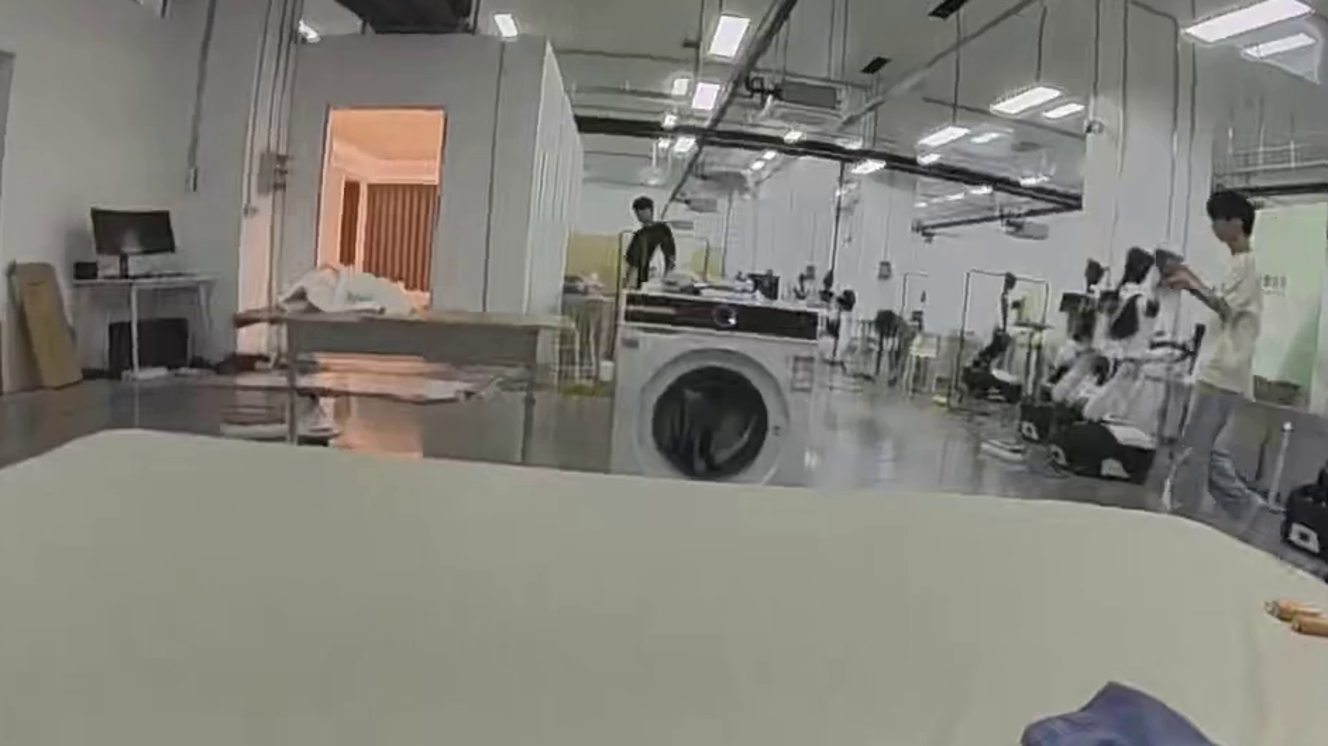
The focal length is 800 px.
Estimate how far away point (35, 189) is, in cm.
424.8
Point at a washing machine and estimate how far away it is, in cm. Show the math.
Position in the image: (718, 375)
Edge pixels: (615, 381), (814, 395)
Span in the image = sqrt((814 - 615)^2 + (395 - 381)^2) = 199 px
Actual span ≈ 60.0 cm
Distance = focal length * actual span / span in the image = 800 * 60.0 / 199 = 241.2 cm
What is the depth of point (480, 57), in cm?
647.0
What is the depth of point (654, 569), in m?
0.84
